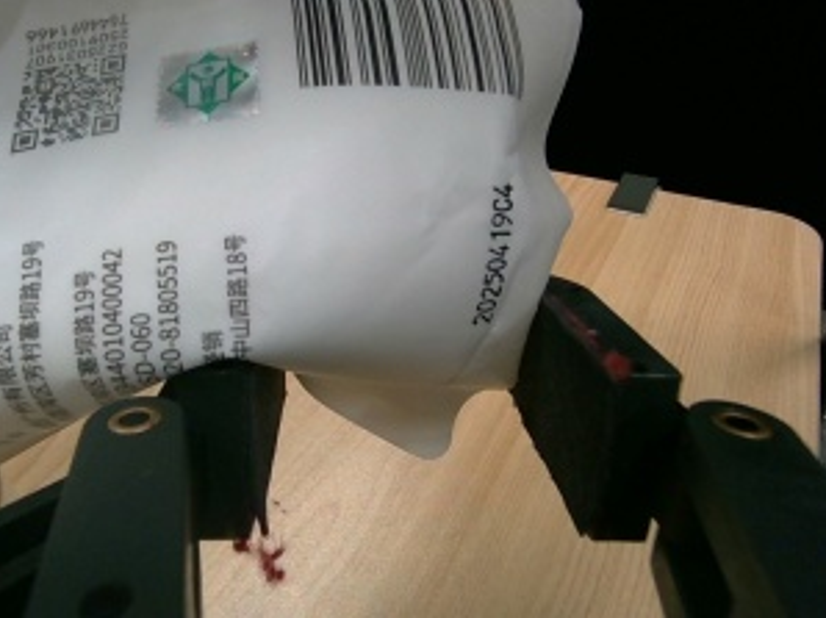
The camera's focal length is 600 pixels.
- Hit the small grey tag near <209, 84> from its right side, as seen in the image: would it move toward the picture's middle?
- no
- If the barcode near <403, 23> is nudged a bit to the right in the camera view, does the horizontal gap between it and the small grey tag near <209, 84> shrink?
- no
